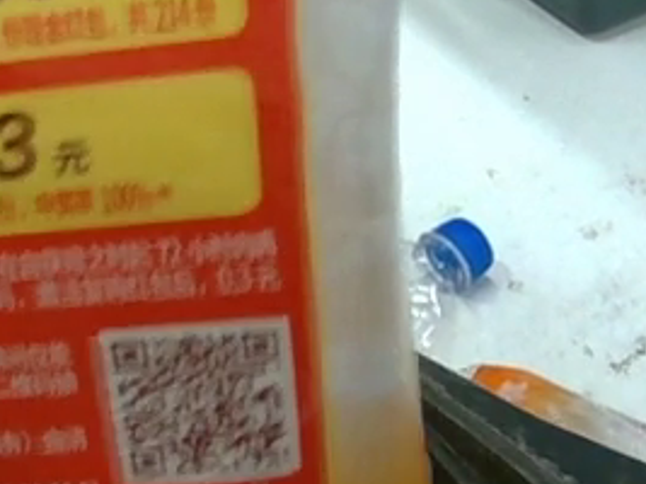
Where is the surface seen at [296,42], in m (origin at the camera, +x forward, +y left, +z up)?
(0.070, 0.002, 0.013)

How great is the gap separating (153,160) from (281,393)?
20mm

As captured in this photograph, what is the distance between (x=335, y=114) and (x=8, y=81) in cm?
2.2

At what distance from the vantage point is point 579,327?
50.6 centimetres

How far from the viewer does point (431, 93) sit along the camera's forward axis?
631 mm

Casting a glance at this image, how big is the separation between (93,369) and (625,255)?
0.479 meters

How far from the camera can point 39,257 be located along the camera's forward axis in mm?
71

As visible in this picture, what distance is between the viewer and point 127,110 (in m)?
0.069

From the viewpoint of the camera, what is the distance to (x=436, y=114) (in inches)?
24.31

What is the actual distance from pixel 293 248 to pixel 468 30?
0.609 metres

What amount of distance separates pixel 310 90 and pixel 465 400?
0.058 metres

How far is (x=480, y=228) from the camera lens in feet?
1.817

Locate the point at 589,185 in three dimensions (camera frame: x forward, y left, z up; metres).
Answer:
(0.564, -0.126, 0.028)

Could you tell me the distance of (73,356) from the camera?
0.075m

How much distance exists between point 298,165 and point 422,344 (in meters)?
0.443

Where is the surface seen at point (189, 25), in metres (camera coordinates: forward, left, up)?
(0.068, 0.009, 0.014)

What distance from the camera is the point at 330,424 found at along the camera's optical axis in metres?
0.082

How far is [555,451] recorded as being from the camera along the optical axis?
0.107 metres
